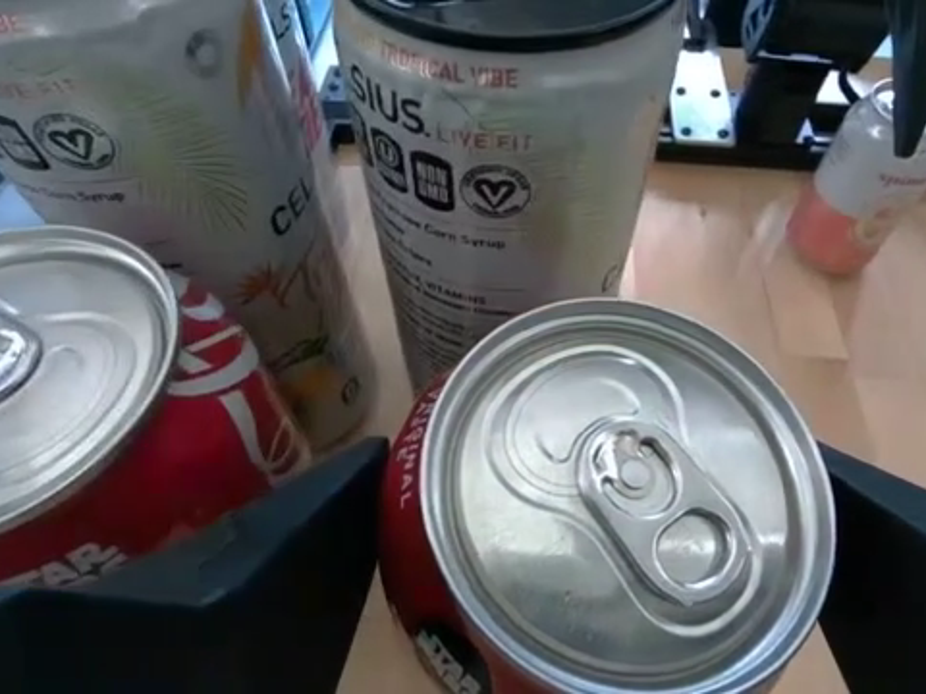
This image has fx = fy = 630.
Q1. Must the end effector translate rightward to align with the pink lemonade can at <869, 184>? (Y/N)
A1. Y

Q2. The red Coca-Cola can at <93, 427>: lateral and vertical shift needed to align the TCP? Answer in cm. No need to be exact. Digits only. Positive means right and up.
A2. (-7, +2)

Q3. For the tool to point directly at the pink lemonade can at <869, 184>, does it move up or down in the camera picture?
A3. up

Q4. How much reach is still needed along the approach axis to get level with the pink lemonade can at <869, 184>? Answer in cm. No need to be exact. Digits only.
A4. 31

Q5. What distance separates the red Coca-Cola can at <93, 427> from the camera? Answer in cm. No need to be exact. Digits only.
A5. 8

